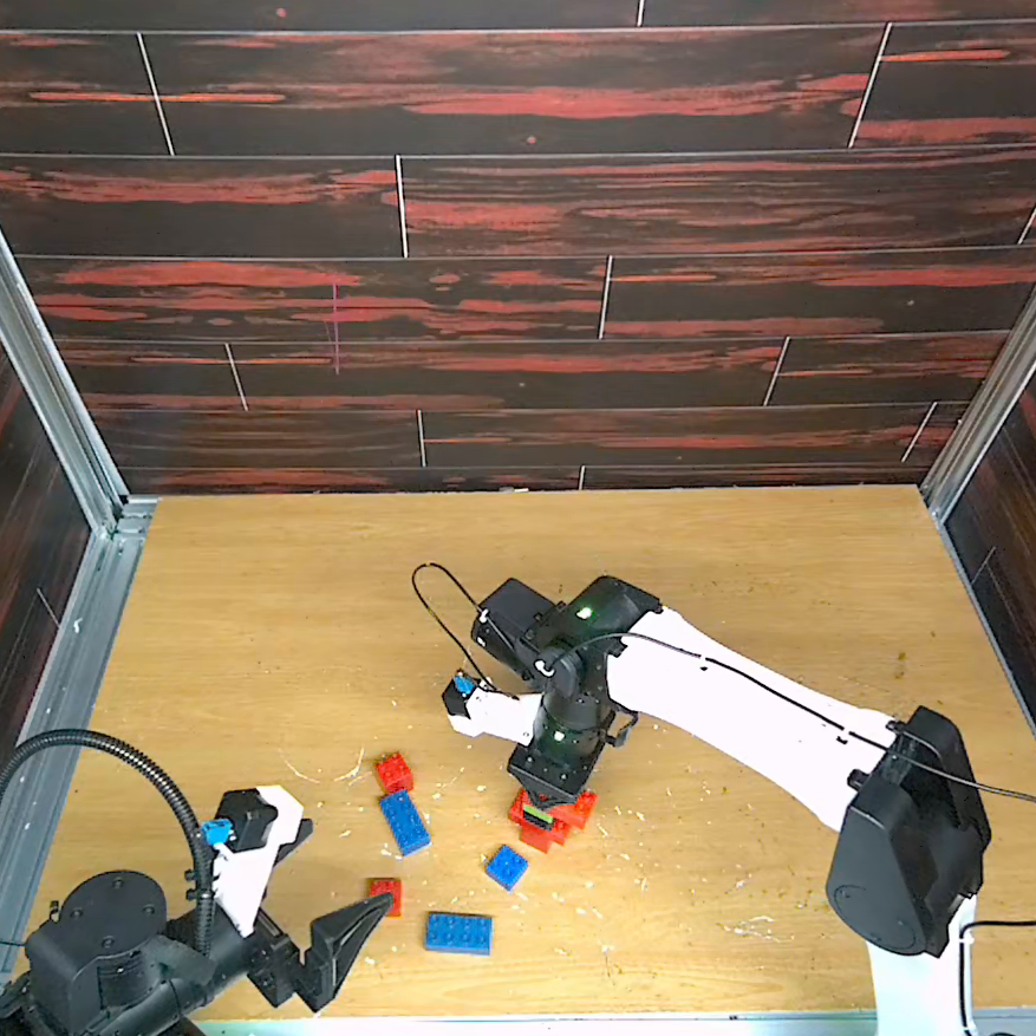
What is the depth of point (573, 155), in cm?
86.4
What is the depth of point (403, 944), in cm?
85.0
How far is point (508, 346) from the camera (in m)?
1.033
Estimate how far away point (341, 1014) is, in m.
0.815
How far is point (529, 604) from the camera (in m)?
0.695
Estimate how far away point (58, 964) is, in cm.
46.4
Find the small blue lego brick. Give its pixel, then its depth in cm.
(507, 867), 88.4 cm
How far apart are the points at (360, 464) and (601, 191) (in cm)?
50.2
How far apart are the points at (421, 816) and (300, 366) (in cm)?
55.8
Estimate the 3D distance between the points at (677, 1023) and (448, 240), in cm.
83.1
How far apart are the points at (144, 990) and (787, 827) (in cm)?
67.5
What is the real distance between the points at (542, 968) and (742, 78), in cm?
86.8
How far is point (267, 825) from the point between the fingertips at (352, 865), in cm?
12.4
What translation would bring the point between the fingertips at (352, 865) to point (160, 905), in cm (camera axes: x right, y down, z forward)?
-8.8, -2.8, -16.1
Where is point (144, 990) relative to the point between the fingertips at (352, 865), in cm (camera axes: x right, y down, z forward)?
-9.8, 2.3, -15.8
